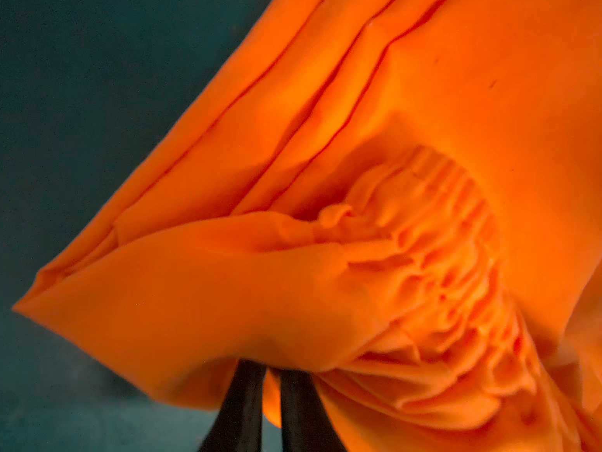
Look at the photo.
- Please check if the fingers are aligned to the cloth @ <437, 87> within 50mm.
- no
- Question for the scene: gripper goes 80mm ahead in its facing direction — is the cloth @ <437, 87> still beyond it?
- no
